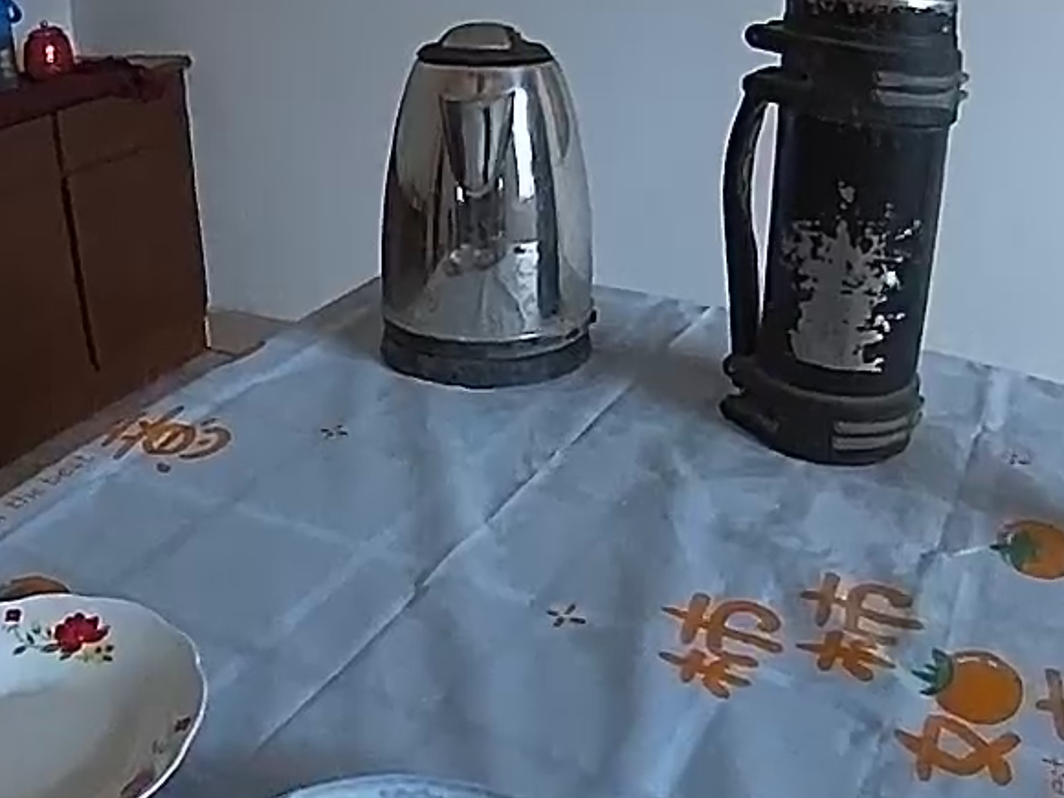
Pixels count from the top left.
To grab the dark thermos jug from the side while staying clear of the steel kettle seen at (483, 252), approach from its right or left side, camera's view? Right
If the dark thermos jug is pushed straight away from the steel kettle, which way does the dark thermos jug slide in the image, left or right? Right
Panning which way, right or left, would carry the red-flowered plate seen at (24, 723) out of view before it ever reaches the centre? Right
